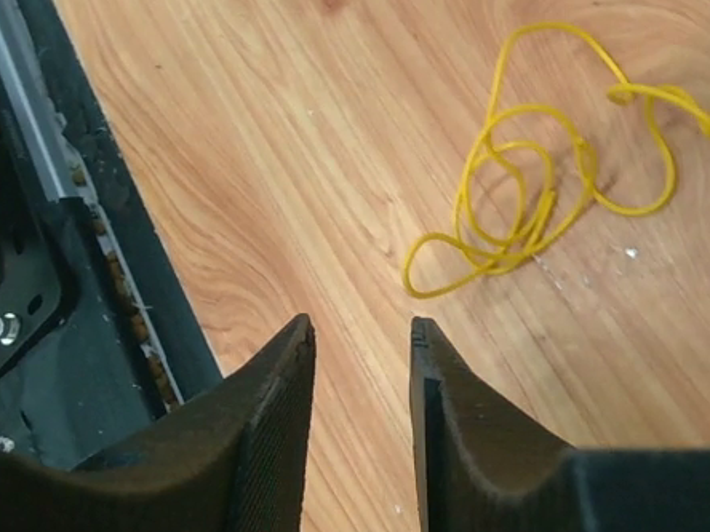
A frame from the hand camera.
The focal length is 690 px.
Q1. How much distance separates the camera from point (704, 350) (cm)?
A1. 17.0

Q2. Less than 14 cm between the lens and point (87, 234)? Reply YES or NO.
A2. NO.

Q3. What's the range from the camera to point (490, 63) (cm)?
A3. 21.2

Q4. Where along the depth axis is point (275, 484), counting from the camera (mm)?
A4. 97

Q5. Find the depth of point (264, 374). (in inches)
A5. 4.3

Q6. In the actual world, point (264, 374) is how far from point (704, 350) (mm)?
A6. 119

